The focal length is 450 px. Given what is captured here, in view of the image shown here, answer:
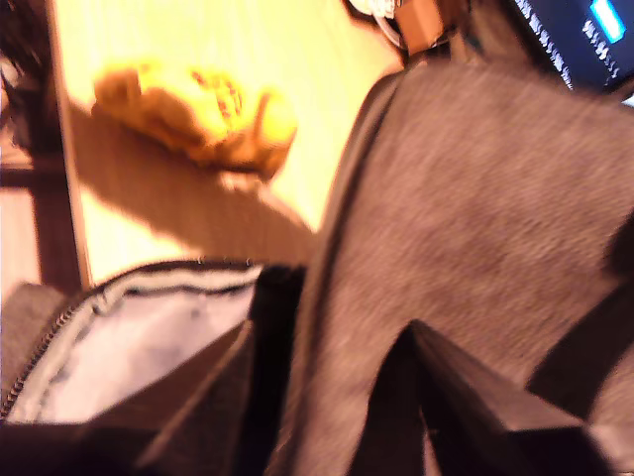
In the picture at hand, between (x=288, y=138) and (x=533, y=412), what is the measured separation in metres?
0.273

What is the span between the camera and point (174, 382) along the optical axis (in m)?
0.093

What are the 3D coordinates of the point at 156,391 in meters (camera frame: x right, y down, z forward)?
(-0.033, 0.030, 0.089)

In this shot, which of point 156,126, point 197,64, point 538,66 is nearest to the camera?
point 156,126

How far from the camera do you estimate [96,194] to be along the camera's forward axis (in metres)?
0.259

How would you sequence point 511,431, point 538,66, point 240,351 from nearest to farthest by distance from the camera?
point 511,431 < point 240,351 < point 538,66

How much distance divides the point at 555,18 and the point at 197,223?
0.451 meters

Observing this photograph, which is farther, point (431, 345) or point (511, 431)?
point (431, 345)

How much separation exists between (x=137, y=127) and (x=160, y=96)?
0.035 m

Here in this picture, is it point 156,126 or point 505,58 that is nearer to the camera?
point 156,126

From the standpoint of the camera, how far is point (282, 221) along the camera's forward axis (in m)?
0.343

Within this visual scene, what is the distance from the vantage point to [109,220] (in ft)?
0.849

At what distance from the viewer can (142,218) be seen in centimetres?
27.2

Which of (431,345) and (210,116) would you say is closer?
(431,345)

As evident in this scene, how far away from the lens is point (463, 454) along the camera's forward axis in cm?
9.3

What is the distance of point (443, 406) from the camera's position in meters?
0.102

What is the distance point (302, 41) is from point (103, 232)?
0.293 meters

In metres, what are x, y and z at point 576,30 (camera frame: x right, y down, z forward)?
(0.273, -0.227, 0.486)

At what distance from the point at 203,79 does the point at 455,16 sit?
0.444 meters

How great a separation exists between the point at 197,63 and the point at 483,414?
1.108 feet

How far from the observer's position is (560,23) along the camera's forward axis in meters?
0.489

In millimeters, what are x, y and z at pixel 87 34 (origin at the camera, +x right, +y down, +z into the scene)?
(-154, -135, 294)

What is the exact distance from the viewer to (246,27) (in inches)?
15.80
